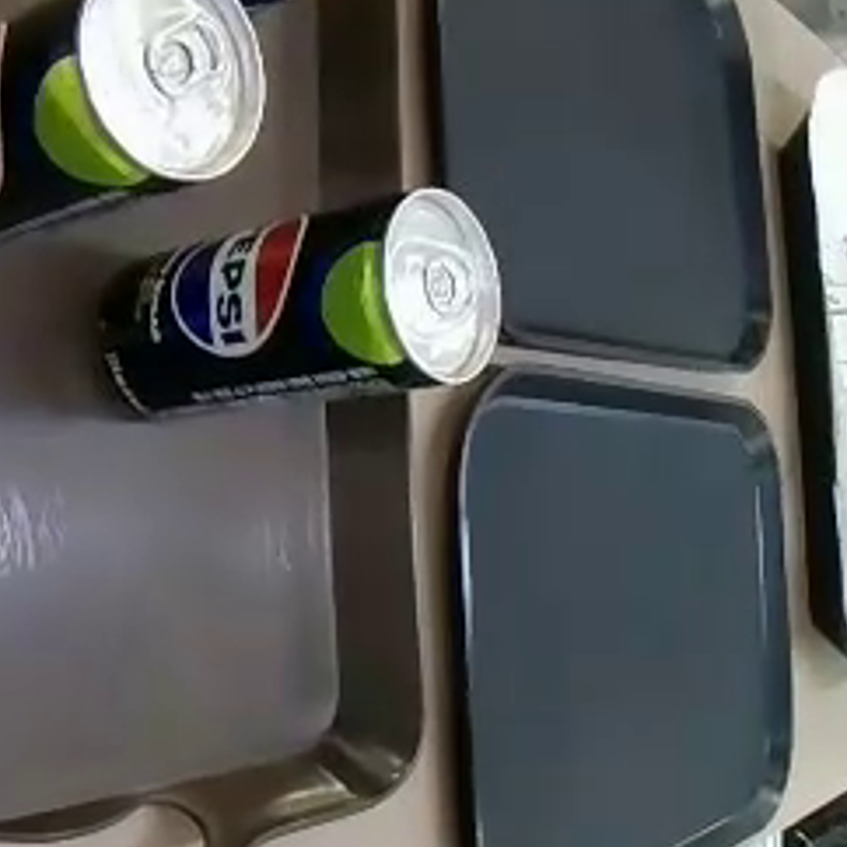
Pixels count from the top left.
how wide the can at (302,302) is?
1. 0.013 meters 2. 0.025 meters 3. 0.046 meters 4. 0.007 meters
3

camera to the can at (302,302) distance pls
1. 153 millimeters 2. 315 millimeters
2

